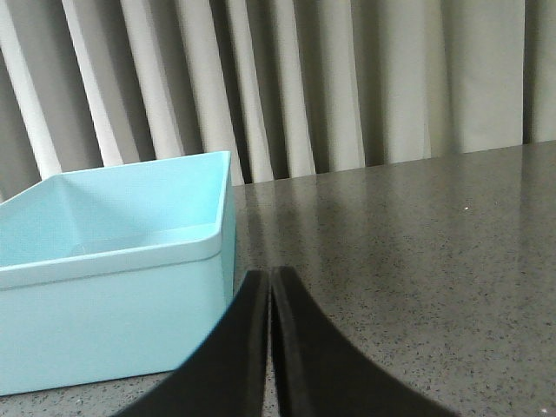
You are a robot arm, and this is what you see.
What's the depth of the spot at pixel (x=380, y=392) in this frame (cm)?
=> ~6.4 centimetres
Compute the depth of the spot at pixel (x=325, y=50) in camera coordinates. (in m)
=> ~0.736 metres
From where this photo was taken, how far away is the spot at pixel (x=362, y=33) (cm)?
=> ~73.9 centimetres
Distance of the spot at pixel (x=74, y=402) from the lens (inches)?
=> ~11.7 inches
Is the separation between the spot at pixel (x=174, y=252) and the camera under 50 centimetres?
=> yes
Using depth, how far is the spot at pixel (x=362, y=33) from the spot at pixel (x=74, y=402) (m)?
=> ~0.671 metres
